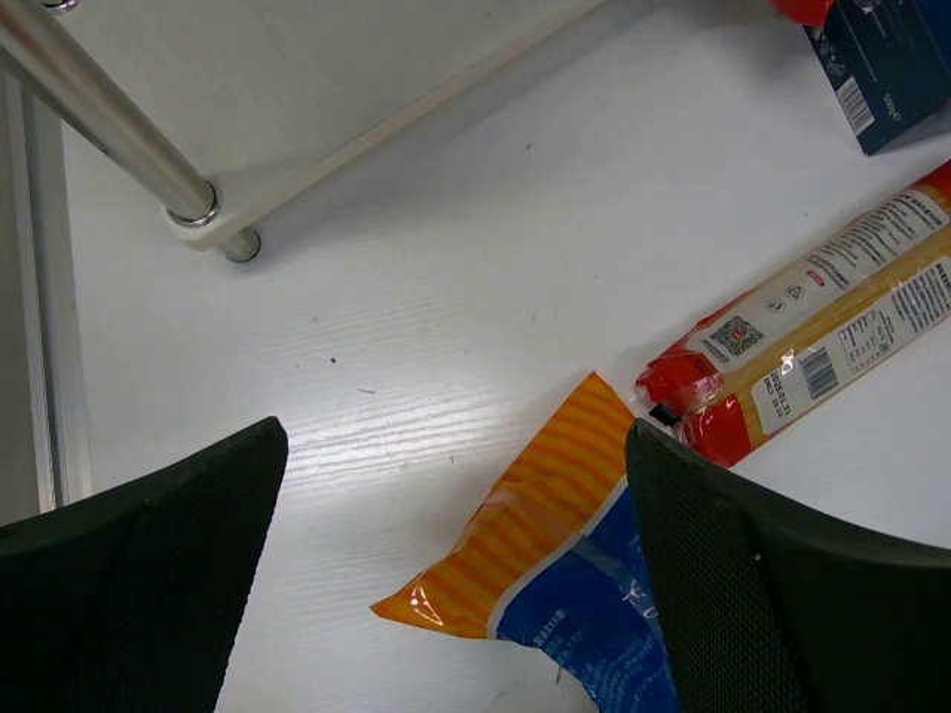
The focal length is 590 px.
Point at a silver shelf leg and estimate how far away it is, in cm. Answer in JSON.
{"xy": [40, 52], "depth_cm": 18.9}
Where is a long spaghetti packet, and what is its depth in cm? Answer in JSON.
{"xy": [794, 340], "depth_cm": 34.3}
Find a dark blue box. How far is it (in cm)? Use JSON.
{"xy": [883, 51], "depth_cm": 36.4}
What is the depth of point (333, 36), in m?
0.332
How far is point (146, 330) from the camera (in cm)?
36.9
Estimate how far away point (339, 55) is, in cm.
32.9
